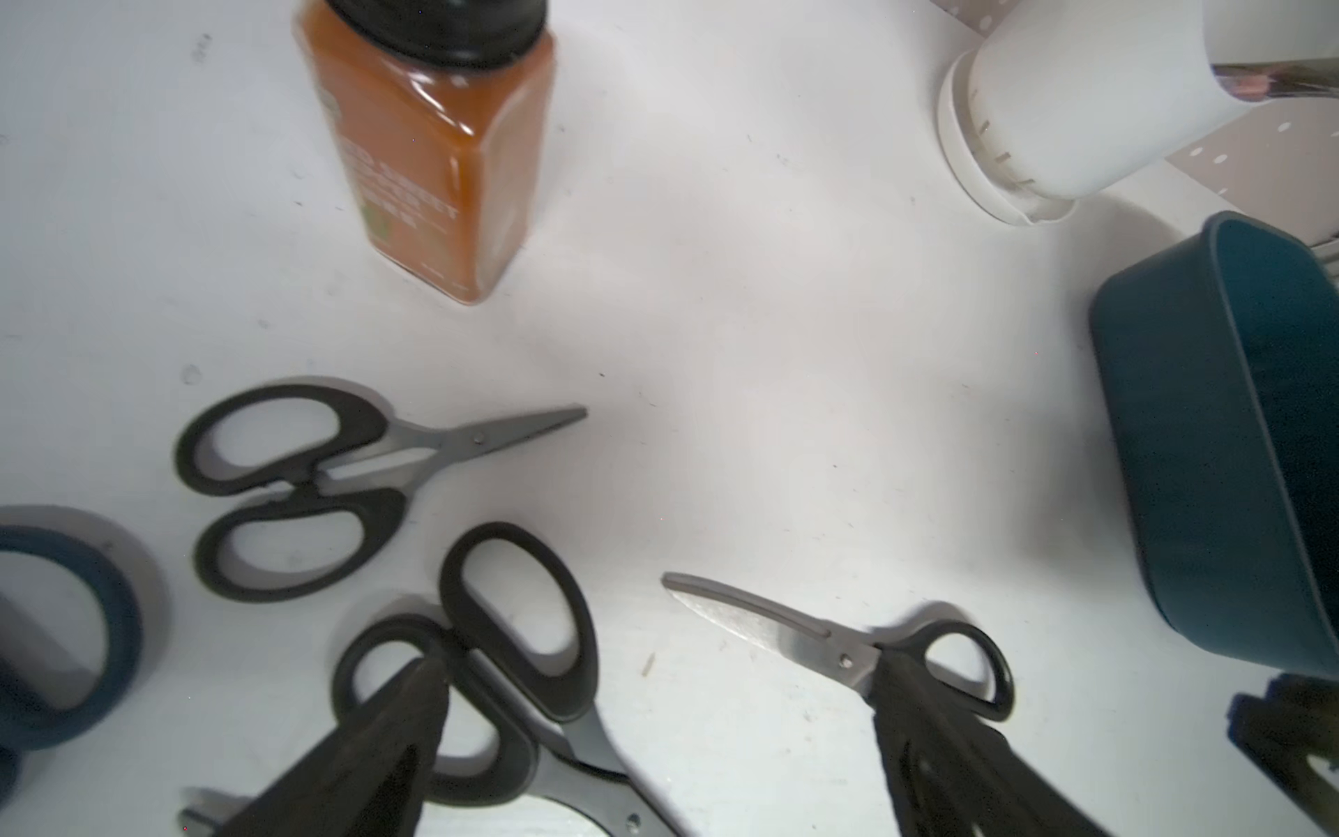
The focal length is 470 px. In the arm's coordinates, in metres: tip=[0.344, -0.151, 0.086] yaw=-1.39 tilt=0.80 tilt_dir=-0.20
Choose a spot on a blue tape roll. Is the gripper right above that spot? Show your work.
Blue tape roll: pixel (108, 614)
Spot straight below the gripper: (588, 623)
Error right in the image ≈ -0.124 m
Error up in the image ≈ 0.008 m
Image right, in the arm's axes = (cos(yaw), sin(yaw)) = (cos(-1.39), sin(-1.39)) = (0.180, -0.984)
Image up, in the arm's axes = (-sin(yaw), cos(yaw)) = (0.984, 0.180)
Move = error right · image right + error up · image up = -0.124 · (0.180, -0.984) + 0.008 · (0.984, 0.180) = (-0.014, 0.123) m
Target = tip + move = (0.344, -0.151) + (-0.014, 0.123) = (0.330, -0.028) m
Distance to move = √((-0.014)² + 0.123²) = 0.124 m
Lined up (within 0.02 m)? 0.124 ≥ 0.02, so no
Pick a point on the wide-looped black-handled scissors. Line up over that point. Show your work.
Wide-looped black-handled scissors: pixel (464, 439)
Spot straight below the gripper: (588, 623)
Error right in the image ≈ -0.044 m
Error up in the image ≈ 0.057 m
Image right, in the arm's axes = (cos(yaw), sin(yaw)) = (cos(-1.39), sin(-1.39)) = (0.180, -0.984)
Image up, in the arm's axes = (-sin(yaw), cos(yaw)) = (0.984, 0.180)
Move = error right · image right + error up · image up = -0.044 · (0.180, -0.984) + 0.057 · (0.984, 0.180) = (0.048, 0.054) m
Target = tip + move = (0.344, -0.151) + (0.048, 0.054) = (0.392, -0.097) m
Distance to move = √(0.048² + 0.054²) = 0.072 m
Lined up before the move (within 0.02 m)? 0.072 ≥ 0.02, so no
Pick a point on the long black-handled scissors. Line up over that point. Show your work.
Long black-handled scissors: pixel (515, 541)
Spot straight below the gripper: (588, 623)
Error right in the image ≈ -0.026 m
Error up in the image ≈ 0.025 m
Image right, in the arm's axes = (cos(yaw), sin(yaw)) = (cos(-1.39), sin(-1.39)) = (0.180, -0.984)
Image up, in the arm's axes = (-sin(yaw), cos(yaw)) = (0.984, 0.180)
Move = error right · image right + error up · image up = -0.026 · (0.180, -0.984) + 0.025 · (0.984, 0.180) = (0.020, 0.030) m
Target = tip + move = (0.344, -0.151) + (0.020, 0.030) = (0.364, -0.121) m
Distance to move = √(0.020² + 0.030²) = 0.036 m
Lined up before the move (within 0.02 m)? 0.036 ≥ 0.02, so no
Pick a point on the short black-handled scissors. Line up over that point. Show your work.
Short black-handled scissors: pixel (769, 626)
Spot straight below the gripper: (588, 623)
Error right in the image ≈ 0.075 m
Error up in the image ≈ -0.006 m
Image right, in the arm's axes = (cos(yaw), sin(yaw)) = (cos(-1.39), sin(-1.39)) = (0.180, -0.984)
Image up, in the arm's axes = (-sin(yaw), cos(yaw)) = (0.984, 0.180)
Move = error right · image right + error up · image up = 0.075 · (0.180, -0.984) + (-0.006) · (0.984, 0.180) = (0.008, -0.075) m
Target = tip + move = (0.344, -0.151) + (0.008, -0.075) = (0.352, -0.226) m
Distance to move = √(0.008² + (-0.075)²) = 0.075 m
Lined up before the move (within 0.02 m)? 0.075 ≥ 0.02, so no
